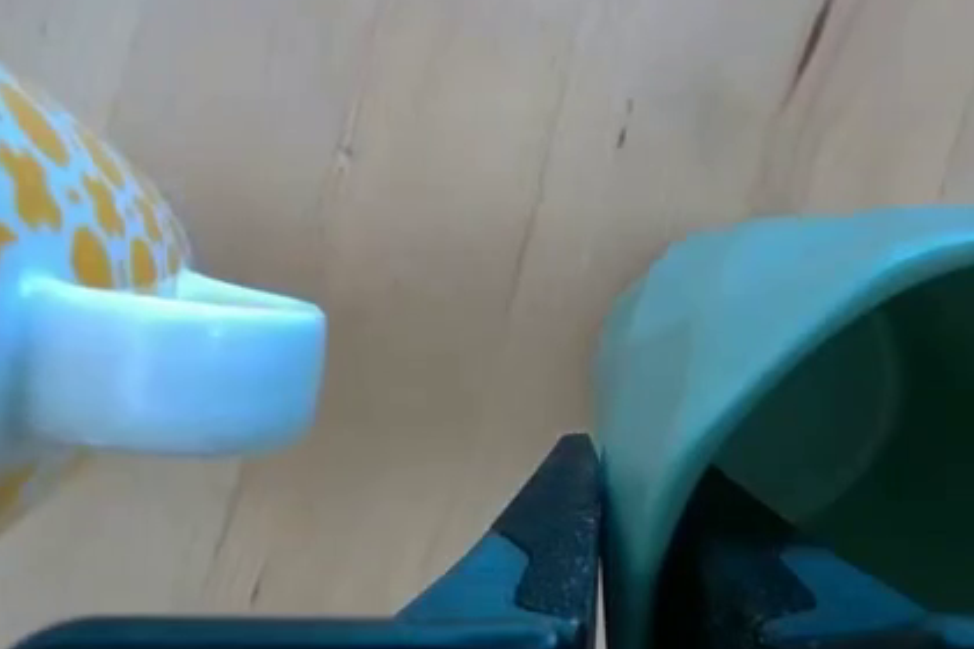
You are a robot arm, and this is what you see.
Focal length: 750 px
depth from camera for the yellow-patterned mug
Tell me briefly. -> The distance between the lens and the yellow-patterned mug is 3.0in.
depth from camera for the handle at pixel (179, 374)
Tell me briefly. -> The distance between the lens and the handle at pixel (179, 374) is 3.1in.
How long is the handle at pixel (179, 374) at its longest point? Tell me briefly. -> The span of the handle at pixel (179, 374) along its longest direction is 1.3in.
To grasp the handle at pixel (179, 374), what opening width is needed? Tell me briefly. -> From the image, the width of the handle at pixel (179, 374) is estimated at 0.7in.
